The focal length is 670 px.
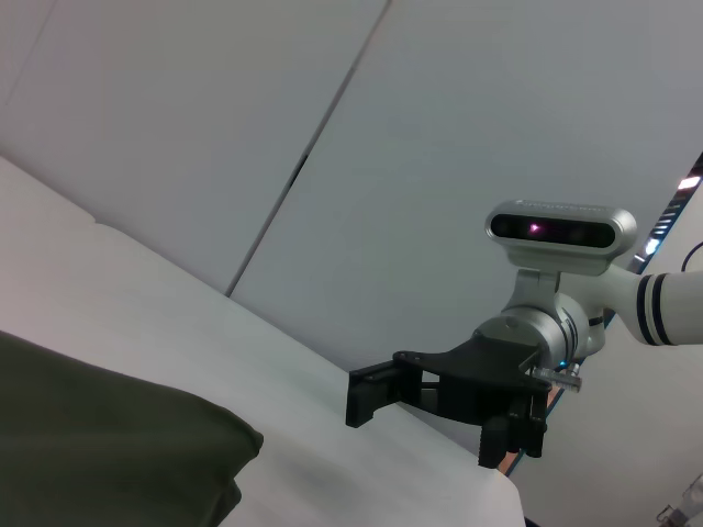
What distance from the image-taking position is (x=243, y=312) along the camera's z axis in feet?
2.697

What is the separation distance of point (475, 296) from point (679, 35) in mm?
366

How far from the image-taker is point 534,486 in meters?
2.034

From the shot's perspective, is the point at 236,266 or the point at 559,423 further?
the point at 559,423

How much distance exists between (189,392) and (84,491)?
0.515ft

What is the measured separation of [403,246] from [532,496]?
4.915ft

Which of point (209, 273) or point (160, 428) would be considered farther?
point (209, 273)

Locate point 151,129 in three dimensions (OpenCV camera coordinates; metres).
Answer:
(-0.249, -0.179, 0.866)

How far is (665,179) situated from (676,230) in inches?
52.77

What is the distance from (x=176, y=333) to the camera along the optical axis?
63.6 centimetres

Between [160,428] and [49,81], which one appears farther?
[49,81]

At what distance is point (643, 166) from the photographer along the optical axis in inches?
29.97

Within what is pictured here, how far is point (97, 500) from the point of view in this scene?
0.353 m

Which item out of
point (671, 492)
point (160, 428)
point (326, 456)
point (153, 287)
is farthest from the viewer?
point (671, 492)

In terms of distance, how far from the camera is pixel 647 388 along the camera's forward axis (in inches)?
77.02

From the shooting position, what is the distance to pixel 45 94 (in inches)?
35.00

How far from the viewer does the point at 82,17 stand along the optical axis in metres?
0.873

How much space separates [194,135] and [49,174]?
0.207 meters

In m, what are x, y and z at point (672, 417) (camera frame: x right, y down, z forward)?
(0.946, 0.432, 1.948)

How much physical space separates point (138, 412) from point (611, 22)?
65.0cm

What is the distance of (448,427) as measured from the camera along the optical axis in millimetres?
809

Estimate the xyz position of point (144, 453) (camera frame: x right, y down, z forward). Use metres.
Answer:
(-0.122, 0.114, 0.413)

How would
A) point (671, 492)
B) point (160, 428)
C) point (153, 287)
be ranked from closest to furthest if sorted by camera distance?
point (160, 428) < point (153, 287) < point (671, 492)
